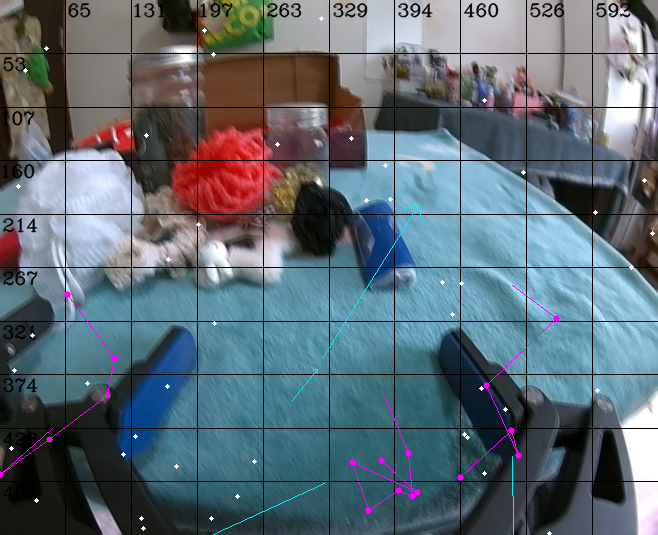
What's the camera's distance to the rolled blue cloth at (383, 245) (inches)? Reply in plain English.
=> Roughly 6.1 inches.
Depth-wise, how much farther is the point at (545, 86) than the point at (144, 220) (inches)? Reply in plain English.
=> Around 41.9 inches deeper.
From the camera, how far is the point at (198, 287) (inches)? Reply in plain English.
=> About 5.7 inches from the camera.
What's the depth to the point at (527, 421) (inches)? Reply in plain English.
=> Estimated at 2.2 inches.
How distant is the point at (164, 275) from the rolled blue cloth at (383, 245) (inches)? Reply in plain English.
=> Somewhere around 4.8 inches.
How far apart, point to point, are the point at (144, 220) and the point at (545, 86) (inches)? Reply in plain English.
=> About 83.1 inches apart.
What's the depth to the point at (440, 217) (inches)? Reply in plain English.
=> Estimated at 8.4 inches.
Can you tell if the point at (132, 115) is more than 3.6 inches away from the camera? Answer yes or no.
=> yes
